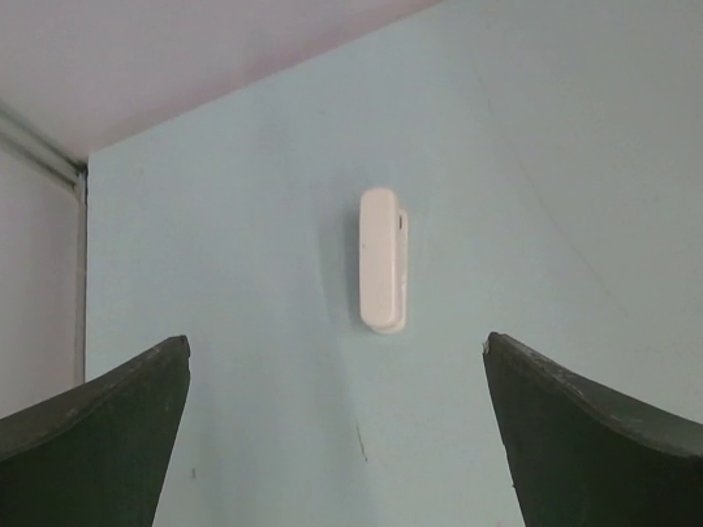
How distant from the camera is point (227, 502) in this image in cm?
37.0

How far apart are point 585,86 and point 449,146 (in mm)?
117

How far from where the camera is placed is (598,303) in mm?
351

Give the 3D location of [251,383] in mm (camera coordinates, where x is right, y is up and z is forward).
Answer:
(-79, -94, 399)

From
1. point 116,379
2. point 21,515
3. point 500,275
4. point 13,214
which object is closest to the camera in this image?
point 21,515

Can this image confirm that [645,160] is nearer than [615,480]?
No

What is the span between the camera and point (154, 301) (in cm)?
45.1

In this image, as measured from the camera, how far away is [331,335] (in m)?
0.40

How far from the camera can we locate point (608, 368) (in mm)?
335

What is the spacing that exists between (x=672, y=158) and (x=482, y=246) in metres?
0.15

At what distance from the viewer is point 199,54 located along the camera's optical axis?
0.48 meters

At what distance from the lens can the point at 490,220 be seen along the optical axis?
39.5 cm

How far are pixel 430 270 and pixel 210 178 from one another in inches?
9.16

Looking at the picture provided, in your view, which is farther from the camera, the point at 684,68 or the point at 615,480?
the point at 684,68

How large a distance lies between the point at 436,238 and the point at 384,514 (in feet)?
0.66

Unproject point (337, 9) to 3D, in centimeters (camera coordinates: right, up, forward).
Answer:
(-1.3, 24.2, 48.2)

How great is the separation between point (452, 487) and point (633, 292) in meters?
0.18

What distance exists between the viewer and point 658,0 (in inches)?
16.60

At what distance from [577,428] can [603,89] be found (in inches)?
15.39

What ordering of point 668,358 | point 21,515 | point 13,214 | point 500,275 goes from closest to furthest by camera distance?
1. point 21,515
2. point 668,358
3. point 500,275
4. point 13,214

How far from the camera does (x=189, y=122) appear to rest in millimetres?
518

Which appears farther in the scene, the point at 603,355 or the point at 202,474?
the point at 202,474

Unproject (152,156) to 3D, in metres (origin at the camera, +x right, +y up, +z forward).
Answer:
(-0.204, 0.110, 0.516)
